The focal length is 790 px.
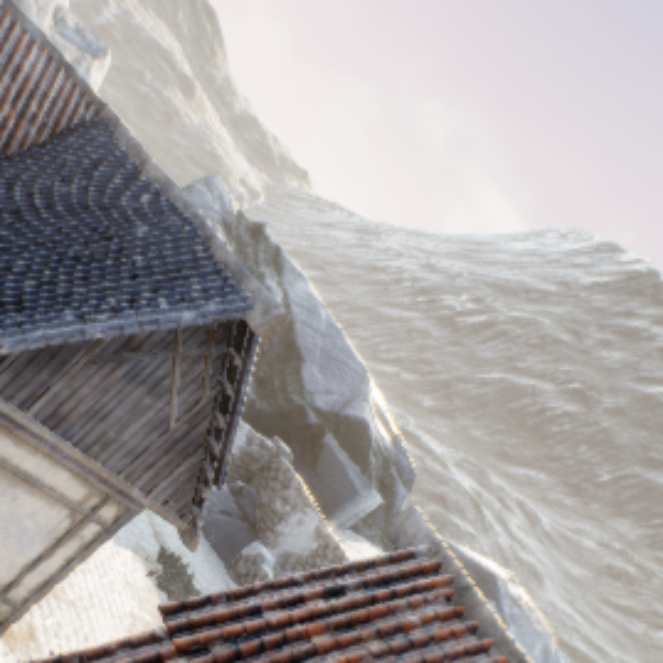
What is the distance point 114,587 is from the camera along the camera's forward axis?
1459cm

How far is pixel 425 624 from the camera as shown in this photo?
628 cm

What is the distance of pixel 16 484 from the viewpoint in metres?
9.18

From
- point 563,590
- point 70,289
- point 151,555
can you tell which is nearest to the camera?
point 70,289

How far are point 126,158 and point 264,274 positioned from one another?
17.4 metres

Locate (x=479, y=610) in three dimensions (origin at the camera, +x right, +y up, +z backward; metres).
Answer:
(1.21, -2.32, -6.42)

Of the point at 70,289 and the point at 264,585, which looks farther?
the point at 70,289

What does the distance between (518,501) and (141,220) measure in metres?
65.7

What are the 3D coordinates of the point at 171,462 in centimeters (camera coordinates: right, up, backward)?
(-214, -174, -1016)

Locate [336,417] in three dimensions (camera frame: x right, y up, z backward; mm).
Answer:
(70, -3129, -27659)

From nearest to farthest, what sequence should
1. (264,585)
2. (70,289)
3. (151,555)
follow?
(264,585)
(70,289)
(151,555)

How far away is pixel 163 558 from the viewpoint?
17.3 metres

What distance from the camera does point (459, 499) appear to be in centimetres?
5182

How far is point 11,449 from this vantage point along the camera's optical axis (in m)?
8.93

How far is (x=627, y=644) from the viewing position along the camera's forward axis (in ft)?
192

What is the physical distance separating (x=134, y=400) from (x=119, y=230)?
2371 mm

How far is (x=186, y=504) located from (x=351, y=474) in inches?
610

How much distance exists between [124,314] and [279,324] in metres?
1.70

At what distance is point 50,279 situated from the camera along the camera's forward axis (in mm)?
9177

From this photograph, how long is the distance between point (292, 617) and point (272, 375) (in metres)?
21.7

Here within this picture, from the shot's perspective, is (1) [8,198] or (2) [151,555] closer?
(1) [8,198]

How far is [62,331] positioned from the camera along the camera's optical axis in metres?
8.17

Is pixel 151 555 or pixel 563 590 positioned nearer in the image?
pixel 151 555
